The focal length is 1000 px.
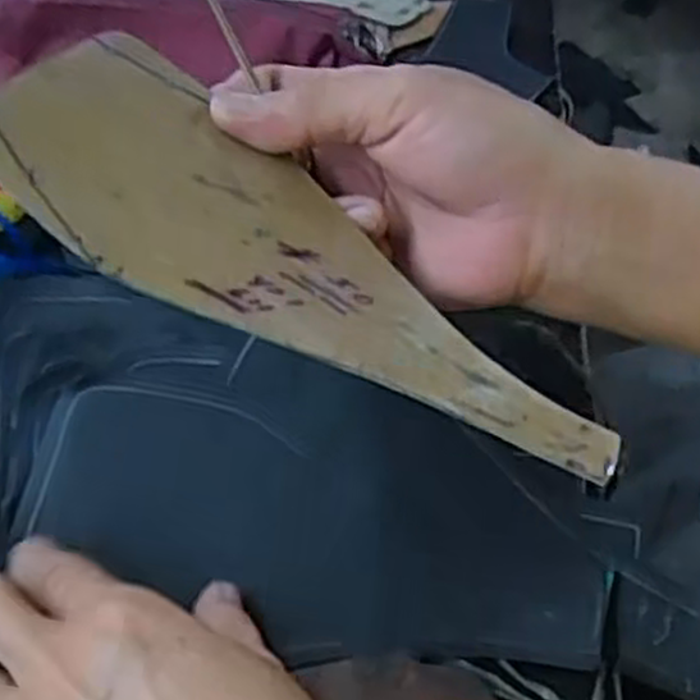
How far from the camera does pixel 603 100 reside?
1.748 meters

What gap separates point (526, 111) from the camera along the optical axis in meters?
0.307

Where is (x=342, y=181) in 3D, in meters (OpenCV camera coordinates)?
(-0.002, -0.058, 0.340)

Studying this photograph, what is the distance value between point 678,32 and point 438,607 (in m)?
1.771

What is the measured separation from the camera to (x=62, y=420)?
1.192 feet

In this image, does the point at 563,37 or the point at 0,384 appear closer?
the point at 0,384

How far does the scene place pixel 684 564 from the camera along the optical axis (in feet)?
1.956

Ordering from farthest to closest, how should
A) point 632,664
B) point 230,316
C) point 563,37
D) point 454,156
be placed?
1. point 563,37
2. point 632,664
3. point 454,156
4. point 230,316

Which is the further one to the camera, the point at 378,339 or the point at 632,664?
the point at 632,664

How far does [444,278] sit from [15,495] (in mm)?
175

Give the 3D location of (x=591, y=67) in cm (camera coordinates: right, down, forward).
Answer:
(43.4, -50.7, 177.6)

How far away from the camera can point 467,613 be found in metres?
0.353

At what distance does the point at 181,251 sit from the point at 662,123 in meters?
1.581

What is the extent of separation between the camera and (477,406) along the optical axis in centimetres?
28.2

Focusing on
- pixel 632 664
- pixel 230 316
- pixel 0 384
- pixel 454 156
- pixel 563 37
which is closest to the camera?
pixel 230 316

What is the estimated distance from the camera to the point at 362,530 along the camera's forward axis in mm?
366

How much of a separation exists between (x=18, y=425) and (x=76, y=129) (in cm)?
13.7

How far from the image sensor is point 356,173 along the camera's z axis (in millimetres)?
338

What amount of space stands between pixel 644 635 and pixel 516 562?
2.03 inches

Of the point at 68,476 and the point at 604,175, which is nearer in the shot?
the point at 604,175

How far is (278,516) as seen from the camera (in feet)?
1.199

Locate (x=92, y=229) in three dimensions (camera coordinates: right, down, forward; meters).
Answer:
(-0.067, -0.031, 0.262)
